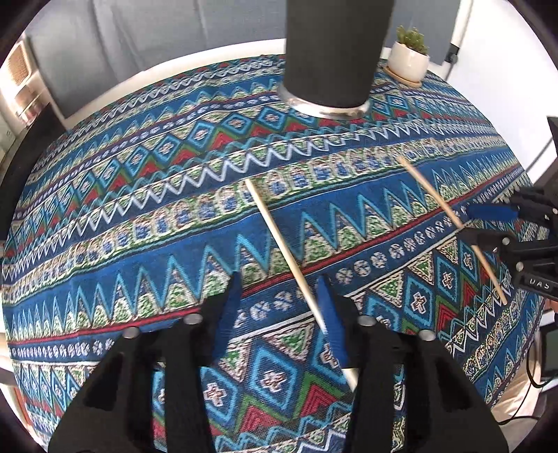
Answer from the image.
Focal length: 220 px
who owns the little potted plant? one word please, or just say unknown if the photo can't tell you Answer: unknown
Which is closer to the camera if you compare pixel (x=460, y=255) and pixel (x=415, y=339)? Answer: Pixel (x=415, y=339), it seems.
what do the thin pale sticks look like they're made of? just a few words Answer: light-coloured wood
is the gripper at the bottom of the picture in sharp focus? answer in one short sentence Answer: no, the dark gripper fingers at the bottom look blurry.
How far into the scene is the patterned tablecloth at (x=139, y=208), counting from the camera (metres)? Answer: About 0.150 metres.
